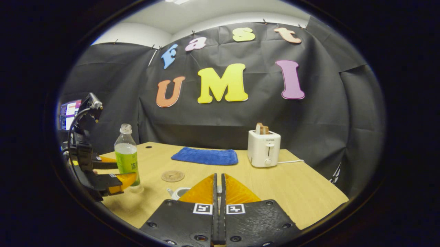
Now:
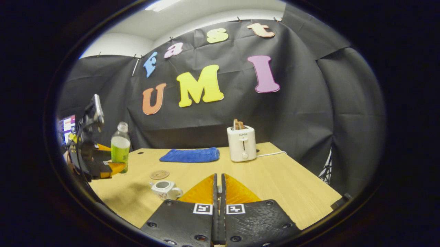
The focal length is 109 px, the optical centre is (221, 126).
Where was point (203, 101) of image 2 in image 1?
[225, 100]
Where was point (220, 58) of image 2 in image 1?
[246, 57]
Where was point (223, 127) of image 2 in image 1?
[244, 129]
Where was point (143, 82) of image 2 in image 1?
[160, 73]
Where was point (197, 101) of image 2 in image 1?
[218, 99]
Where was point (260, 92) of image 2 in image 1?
[285, 97]
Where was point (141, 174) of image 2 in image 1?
[150, 173]
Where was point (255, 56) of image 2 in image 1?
[284, 60]
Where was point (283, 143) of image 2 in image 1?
[299, 151]
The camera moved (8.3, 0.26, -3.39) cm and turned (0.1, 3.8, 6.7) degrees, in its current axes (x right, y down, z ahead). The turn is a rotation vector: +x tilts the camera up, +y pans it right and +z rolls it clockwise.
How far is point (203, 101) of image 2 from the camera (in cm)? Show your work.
Match in image 1: (225, 100)
Lens distortion: too large to triangulate
Estimated depth ≈ 73.2 cm
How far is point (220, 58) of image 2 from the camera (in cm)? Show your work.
Match in image 1: (246, 57)
Lens distortion: too large to triangulate
Estimated depth ≈ 67.4 cm
